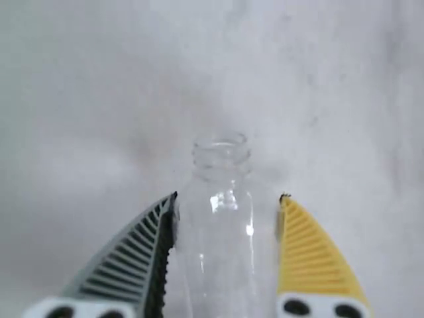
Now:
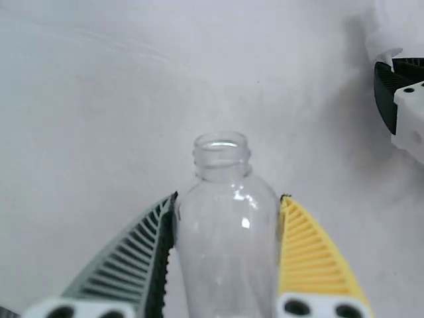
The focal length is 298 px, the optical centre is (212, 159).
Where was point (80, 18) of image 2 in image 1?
out of view
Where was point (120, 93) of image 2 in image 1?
out of view
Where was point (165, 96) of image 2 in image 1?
out of view
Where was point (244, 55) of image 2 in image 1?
out of view
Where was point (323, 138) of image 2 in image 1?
[269, 77]
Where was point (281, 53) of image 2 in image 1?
out of view
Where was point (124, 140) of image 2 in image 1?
out of view
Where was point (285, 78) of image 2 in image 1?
out of view
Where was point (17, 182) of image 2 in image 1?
out of view
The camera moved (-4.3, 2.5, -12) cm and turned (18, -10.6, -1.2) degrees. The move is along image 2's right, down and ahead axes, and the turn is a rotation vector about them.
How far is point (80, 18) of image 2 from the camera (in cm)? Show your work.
In image 1: out of view, so can't triangulate
Estimated depth ≈ 30.1 cm
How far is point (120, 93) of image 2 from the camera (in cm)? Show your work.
In image 1: out of view, so can't triangulate
Estimated depth ≈ 28.9 cm
